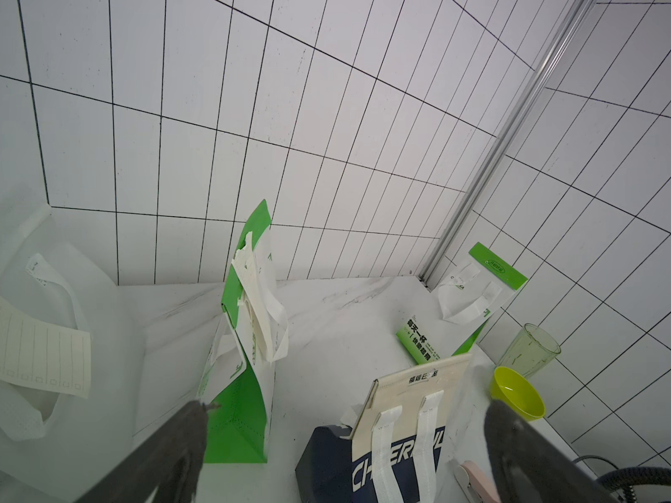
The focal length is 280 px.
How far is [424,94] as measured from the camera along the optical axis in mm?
610

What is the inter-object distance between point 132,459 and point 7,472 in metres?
0.22

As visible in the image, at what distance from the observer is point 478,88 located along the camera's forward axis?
26.12 inches

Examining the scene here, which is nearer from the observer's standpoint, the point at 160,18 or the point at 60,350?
the point at 60,350

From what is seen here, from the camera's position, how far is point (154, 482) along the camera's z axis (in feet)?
0.23

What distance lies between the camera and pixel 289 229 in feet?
2.14

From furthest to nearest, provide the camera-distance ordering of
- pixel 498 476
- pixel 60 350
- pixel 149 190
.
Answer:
pixel 149 190 → pixel 60 350 → pixel 498 476

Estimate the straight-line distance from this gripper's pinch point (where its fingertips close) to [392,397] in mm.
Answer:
175

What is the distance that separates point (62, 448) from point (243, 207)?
1.361 ft

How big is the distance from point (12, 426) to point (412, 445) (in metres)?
0.32

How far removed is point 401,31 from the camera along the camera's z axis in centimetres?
51.6

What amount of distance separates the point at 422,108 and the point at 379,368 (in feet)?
1.76

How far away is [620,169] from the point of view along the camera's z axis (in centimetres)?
59.5

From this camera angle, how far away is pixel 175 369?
431 millimetres

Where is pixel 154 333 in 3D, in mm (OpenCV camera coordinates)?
(-296, 125, 464)

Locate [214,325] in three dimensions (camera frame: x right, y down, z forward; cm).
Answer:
(-22.1, 12.7, 51.8)

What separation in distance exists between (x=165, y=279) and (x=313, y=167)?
1.222ft

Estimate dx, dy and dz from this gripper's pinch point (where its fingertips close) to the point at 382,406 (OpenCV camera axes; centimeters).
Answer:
(4.0, 7.6, 15.1)

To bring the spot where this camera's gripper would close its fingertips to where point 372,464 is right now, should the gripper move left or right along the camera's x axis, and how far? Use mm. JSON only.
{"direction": "right", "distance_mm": 33}

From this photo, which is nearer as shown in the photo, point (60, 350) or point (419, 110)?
point (60, 350)

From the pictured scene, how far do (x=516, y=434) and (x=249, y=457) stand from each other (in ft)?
1.28

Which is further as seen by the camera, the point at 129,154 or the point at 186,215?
the point at 186,215

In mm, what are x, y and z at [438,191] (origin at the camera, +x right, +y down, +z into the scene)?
(293, -160, 805)

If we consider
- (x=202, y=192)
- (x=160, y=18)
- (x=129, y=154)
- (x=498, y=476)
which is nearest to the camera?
(x=498, y=476)

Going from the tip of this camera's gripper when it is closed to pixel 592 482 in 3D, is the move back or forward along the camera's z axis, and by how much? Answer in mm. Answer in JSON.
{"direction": "back", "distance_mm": 32}

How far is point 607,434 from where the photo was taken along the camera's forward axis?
59.9 centimetres

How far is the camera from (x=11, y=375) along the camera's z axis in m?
0.21
